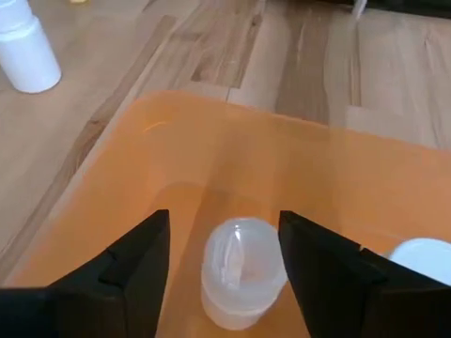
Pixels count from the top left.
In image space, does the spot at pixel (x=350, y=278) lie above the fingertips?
no
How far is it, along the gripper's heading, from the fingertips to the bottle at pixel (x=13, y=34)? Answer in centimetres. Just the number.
13.9
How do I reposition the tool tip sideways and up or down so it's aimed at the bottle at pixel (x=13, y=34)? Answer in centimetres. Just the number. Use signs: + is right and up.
-14.3, 7.1
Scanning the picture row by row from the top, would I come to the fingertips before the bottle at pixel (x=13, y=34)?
no
